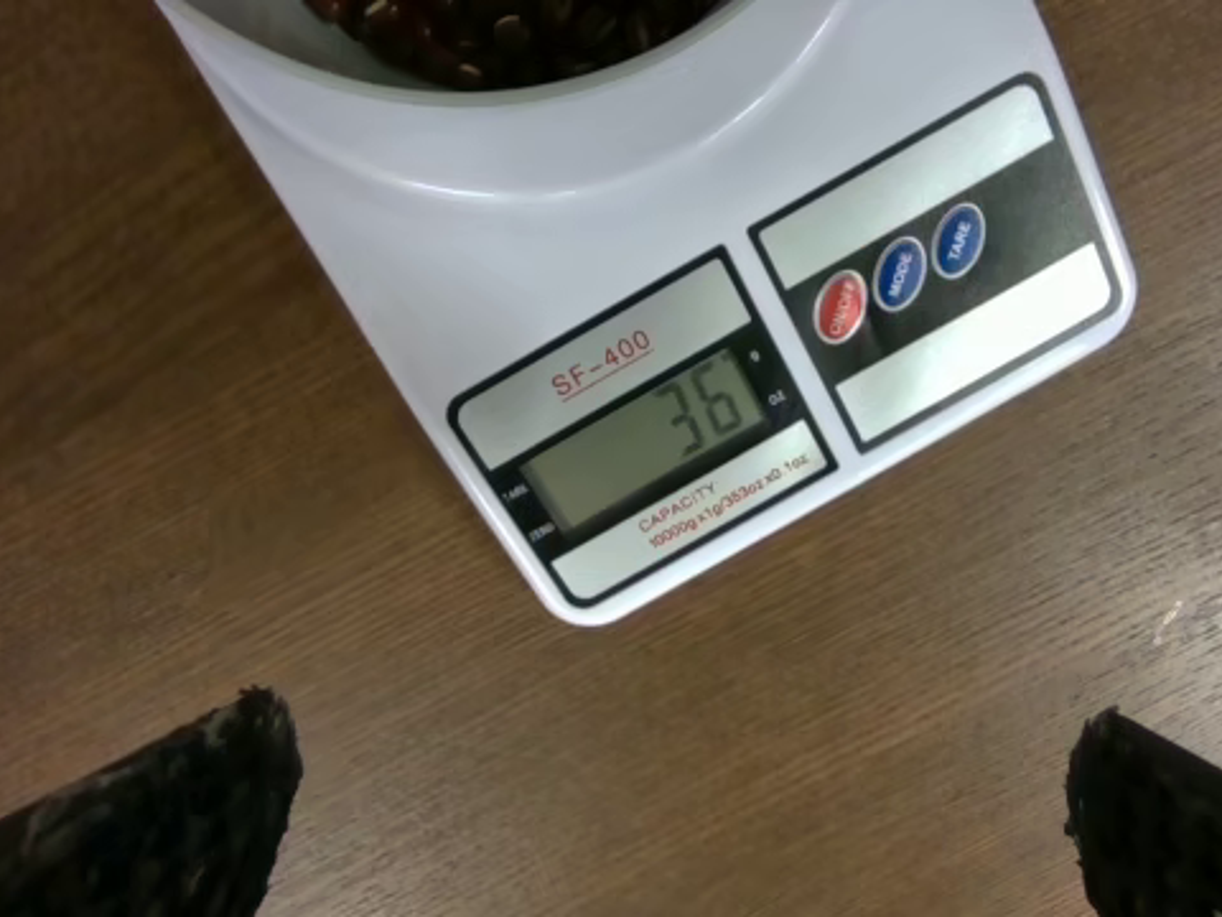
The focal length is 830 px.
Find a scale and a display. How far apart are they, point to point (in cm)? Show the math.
Scale: pixel (716, 263), depth ≈ 17.2 cm
Display: pixel (693, 411), depth ≈ 18.0 cm
Difference across the image ≈ 3.1 cm
Depth difference = 18.0 − 17.2 = 0.8 cm
Straight-line distance = √(difference across the image² + depth difference²) = √(3.1² + 0.8²) = 3.2 cm
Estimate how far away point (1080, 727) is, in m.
0.218
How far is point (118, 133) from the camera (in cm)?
18.3
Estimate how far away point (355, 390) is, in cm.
19.4
